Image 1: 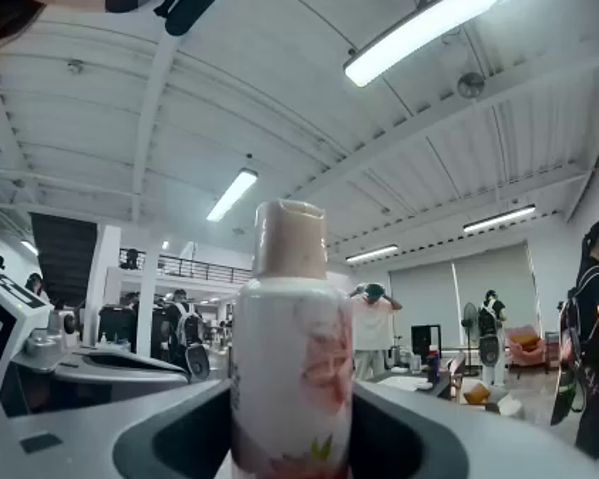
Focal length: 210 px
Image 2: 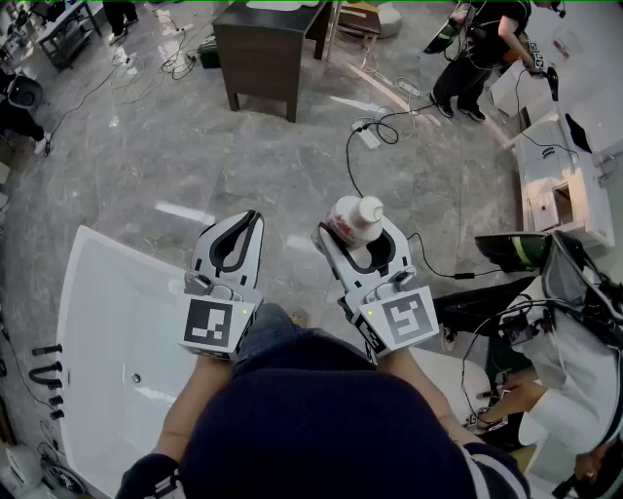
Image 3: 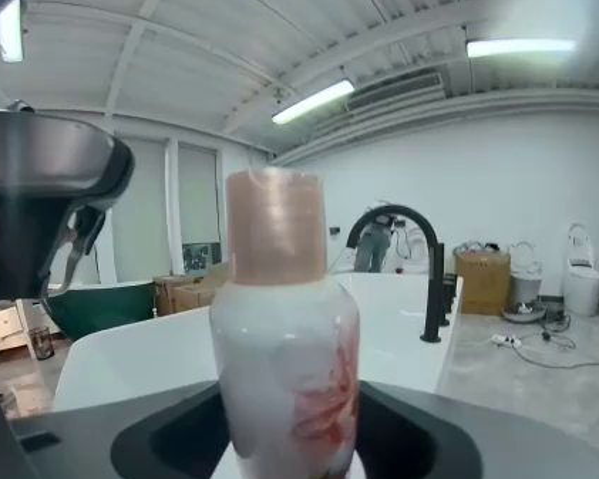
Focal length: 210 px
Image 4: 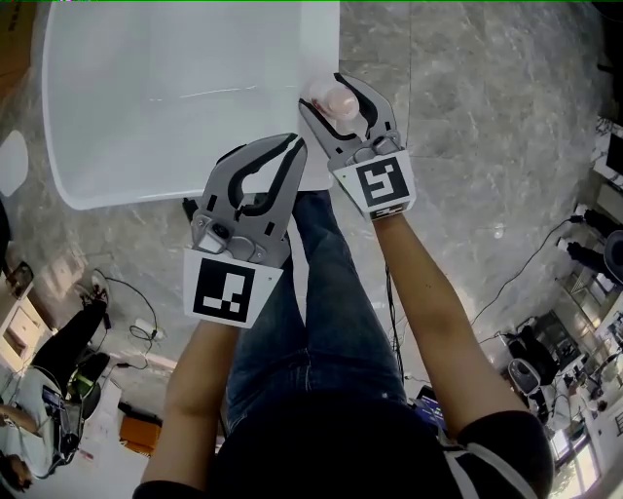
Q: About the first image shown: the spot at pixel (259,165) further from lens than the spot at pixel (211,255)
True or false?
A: False.
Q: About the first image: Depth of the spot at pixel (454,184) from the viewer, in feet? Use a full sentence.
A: The distance from the camera to the spot at pixel (454,184) comes out to 8.7 feet.
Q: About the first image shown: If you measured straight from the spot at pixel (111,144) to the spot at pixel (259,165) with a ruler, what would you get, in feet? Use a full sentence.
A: The estimated distance from the spot at pixel (259,165) to the spot at pixel (111,144) is 5.6 feet.
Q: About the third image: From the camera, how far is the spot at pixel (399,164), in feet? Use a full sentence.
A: The estimated depth of the spot at pixel (399,164) from the camera is 10.4 feet.
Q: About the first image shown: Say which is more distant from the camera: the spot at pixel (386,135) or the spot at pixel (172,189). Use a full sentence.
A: Between the spot at pixel (386,135) and the spot at pixel (172,189), the greater distance from the camera belongs to the spot at pixel (172,189).
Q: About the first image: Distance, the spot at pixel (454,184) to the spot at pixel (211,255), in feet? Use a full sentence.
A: The direct distance between the spot at pixel (454,184) and the spot at pixel (211,255) works out to 22.0 feet.
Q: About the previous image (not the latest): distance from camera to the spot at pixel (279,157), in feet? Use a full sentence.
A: The distance from the camera to the spot at pixel (279,157) is 13.5 feet.
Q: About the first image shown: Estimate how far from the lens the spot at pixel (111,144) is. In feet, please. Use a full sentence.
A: In camera coordinates, the spot at pixel (111,144) has a depth of 6.1 feet.
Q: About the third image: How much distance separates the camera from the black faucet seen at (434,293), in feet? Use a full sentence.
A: The depth at the black faucet seen at (434,293) is 1.3 feet.
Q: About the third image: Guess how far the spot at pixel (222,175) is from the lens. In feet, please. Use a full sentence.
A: The spot at pixel (222,175) has a depth from the camera of 11.5 feet.
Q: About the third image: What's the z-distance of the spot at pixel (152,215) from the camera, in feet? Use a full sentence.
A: The depth of the spot at pixel (152,215) is 8.8 feet.
